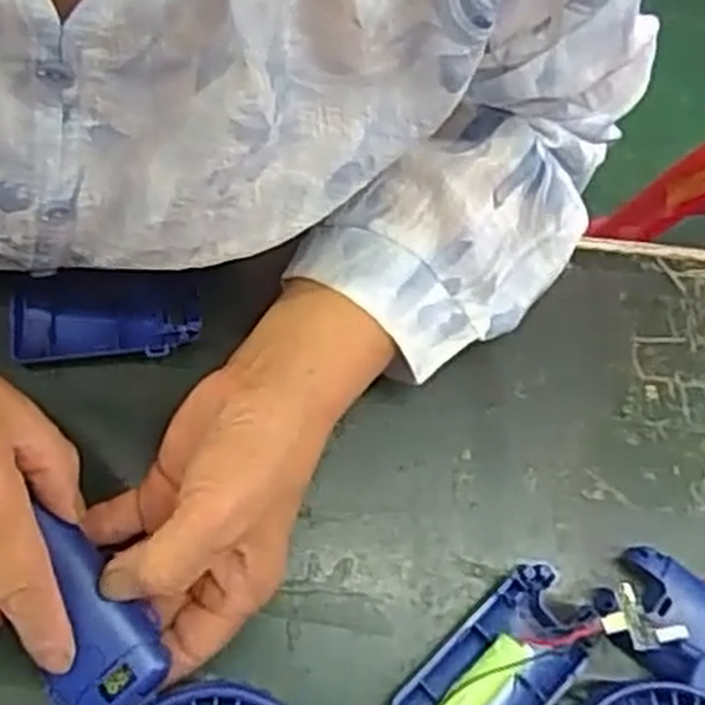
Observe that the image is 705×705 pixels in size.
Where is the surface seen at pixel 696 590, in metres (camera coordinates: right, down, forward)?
(0.147, 0.100, 0.419)

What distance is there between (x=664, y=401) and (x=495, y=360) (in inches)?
3.25

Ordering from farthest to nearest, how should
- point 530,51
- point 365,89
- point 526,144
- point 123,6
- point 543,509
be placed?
point 543,509
point 526,144
point 530,51
point 365,89
point 123,6

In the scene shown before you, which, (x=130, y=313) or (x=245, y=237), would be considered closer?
(x=245, y=237)

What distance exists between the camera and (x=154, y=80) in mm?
284

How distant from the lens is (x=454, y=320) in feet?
1.319

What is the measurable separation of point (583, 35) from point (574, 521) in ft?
0.731

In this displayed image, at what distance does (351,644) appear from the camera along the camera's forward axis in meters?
0.410

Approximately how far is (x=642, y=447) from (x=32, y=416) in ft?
0.945

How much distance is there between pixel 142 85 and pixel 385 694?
279 mm

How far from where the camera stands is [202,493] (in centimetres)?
33.8

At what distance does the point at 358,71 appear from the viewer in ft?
0.993

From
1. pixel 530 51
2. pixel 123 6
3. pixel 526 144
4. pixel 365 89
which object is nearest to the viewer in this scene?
pixel 123 6

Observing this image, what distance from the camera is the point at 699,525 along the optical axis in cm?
44.4

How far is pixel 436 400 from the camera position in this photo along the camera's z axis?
0.451 metres

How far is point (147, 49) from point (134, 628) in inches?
8.97

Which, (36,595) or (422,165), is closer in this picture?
(36,595)

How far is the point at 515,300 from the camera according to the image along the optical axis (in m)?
0.420

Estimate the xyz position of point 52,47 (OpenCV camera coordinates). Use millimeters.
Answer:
(-95, -97, 261)

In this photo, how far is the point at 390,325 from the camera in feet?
1.260

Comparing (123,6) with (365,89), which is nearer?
(123,6)

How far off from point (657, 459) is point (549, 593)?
0.085m

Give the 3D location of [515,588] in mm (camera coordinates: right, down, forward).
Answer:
(70, 102, 418)
